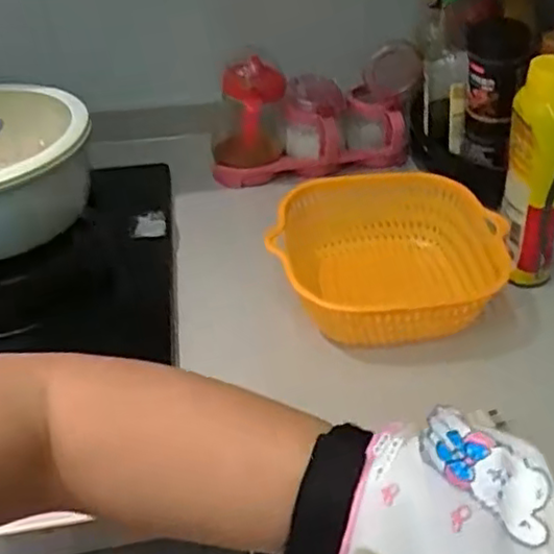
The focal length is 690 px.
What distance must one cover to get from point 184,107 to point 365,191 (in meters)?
0.331

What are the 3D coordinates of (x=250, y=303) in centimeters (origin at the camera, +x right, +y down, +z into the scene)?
(-3.2, 3.0, 92.5)

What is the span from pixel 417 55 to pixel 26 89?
18.50 inches

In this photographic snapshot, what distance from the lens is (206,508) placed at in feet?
0.993

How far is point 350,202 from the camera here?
2.654 ft

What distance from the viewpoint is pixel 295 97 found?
90.2cm

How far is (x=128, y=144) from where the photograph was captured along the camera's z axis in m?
1.011

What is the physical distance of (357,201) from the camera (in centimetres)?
81.1

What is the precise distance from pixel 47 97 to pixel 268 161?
31.8cm

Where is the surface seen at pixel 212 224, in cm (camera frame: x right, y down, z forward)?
(-8.5, -7.3, 93.6)

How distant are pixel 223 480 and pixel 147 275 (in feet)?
1.822

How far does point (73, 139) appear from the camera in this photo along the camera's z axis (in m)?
0.648

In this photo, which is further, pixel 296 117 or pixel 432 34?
pixel 296 117

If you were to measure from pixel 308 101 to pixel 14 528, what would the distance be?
0.592 meters

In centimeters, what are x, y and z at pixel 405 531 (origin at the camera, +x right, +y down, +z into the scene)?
(4.8, 9.3, 26.8)

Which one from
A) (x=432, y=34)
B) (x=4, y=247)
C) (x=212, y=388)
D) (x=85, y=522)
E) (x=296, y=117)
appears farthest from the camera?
(x=296, y=117)

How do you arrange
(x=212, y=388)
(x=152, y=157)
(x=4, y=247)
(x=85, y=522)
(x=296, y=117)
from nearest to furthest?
(x=212, y=388)
(x=85, y=522)
(x=4, y=247)
(x=296, y=117)
(x=152, y=157)

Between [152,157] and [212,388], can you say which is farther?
[152,157]

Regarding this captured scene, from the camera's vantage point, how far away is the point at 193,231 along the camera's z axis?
36.78 inches

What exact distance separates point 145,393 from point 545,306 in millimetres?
589

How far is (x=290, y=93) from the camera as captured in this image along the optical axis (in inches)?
35.32

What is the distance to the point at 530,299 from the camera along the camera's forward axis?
0.782 meters

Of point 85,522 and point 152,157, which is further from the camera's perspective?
point 152,157
